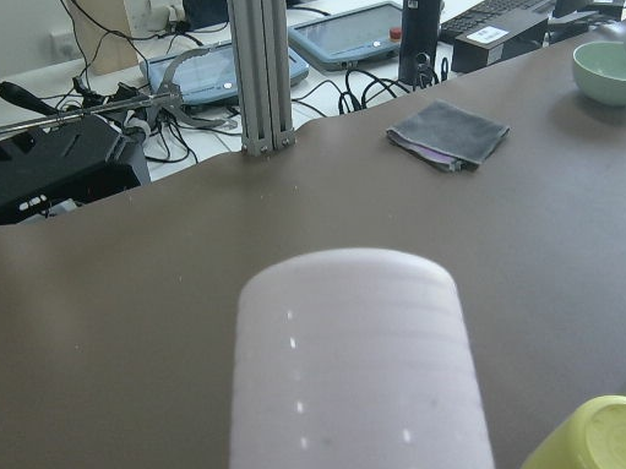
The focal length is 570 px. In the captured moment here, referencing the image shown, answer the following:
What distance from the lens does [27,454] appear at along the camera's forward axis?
45.4 centimetres

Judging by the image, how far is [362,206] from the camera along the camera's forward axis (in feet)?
2.21

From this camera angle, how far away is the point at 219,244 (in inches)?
24.84

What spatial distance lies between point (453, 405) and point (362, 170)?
620mm

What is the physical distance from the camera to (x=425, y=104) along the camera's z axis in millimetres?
846

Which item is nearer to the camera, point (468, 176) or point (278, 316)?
point (278, 316)

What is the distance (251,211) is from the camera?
67.3 centimetres

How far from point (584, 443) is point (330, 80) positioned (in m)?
0.90

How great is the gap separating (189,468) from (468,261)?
1.108 ft

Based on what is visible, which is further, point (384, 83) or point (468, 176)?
point (384, 83)

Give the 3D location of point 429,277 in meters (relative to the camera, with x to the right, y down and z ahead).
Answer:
(0.029, 0.010, 0.140)

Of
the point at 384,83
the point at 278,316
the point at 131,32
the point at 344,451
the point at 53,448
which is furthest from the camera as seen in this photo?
the point at 131,32

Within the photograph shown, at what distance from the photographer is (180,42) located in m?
1.27

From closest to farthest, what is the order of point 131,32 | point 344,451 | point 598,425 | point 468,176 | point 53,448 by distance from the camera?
point 344,451, point 598,425, point 53,448, point 468,176, point 131,32

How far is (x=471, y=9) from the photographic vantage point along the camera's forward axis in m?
1.32

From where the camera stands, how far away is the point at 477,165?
2.384ft

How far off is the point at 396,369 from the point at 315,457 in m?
0.02

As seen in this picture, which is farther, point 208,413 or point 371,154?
point 371,154

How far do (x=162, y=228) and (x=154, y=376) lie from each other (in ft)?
0.67

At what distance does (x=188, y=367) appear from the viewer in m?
0.51

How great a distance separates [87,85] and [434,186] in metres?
0.77

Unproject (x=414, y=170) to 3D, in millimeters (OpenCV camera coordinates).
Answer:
(130, -82, 725)

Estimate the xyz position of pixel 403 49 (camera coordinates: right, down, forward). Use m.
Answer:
(0.169, -0.346, 1.055)
